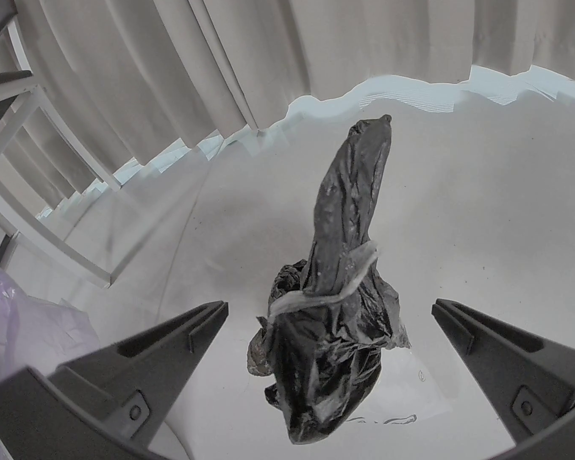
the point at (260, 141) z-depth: 45 cm.
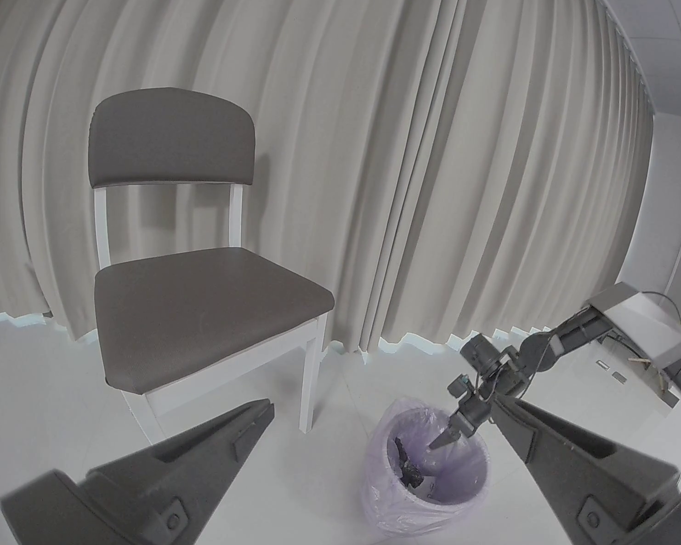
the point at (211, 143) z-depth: 49 cm.
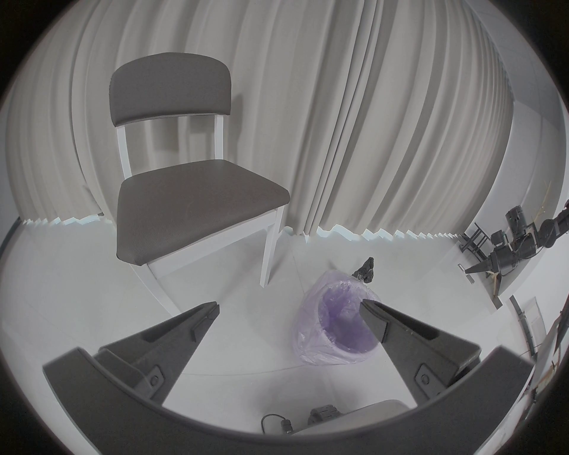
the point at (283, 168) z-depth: 69 cm.
